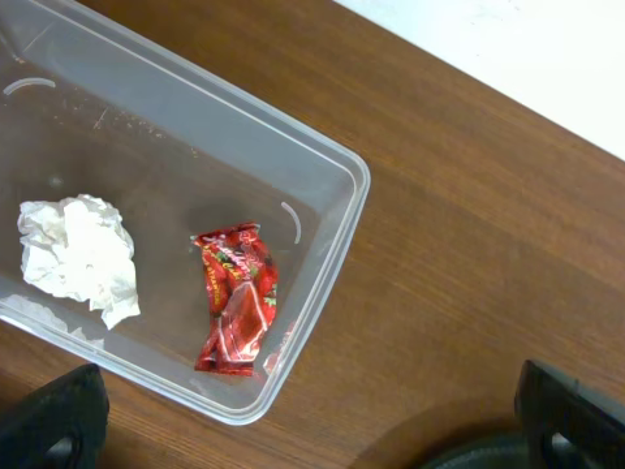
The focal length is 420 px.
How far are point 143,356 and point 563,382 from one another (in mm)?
299

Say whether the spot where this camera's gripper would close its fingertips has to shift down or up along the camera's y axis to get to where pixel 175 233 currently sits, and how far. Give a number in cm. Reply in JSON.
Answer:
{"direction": "up", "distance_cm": 3.4}

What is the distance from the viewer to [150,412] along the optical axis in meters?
0.312

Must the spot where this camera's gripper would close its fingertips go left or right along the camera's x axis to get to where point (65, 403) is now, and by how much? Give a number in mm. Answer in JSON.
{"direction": "left", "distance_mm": 47}

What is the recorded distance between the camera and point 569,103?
1.427ft

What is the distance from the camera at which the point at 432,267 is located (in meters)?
0.388

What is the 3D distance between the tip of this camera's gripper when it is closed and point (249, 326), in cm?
21.9

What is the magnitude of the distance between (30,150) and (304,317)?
26.6cm

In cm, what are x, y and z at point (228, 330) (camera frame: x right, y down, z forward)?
(-6.1, 6.9, 30.6)

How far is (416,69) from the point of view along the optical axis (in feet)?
1.446

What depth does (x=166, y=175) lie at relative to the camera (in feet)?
1.178

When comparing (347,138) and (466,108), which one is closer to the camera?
(347,138)

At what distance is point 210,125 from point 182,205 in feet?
0.233

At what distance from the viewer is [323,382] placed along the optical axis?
34.2 centimetres

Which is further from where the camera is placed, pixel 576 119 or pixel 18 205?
pixel 576 119

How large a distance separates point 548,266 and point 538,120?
0.532 feet

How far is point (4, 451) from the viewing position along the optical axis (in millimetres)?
65

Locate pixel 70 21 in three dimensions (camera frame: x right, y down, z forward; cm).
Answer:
(-16.5, -14.5, 28.8)

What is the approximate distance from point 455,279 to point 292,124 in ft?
0.695

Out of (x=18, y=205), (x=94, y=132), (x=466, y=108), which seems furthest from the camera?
(x=466, y=108)

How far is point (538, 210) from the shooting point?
0.427 metres

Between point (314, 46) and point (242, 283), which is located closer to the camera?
point (242, 283)

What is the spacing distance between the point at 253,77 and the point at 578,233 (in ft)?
1.193

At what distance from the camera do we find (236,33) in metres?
0.411

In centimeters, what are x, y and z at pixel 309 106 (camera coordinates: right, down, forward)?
(-0.3, -12.3, 40.6)

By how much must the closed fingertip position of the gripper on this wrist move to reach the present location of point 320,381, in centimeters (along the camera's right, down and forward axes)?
(0.7, 8.5, 24.7)

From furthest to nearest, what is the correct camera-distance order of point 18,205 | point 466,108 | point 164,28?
point 466,108 > point 164,28 > point 18,205
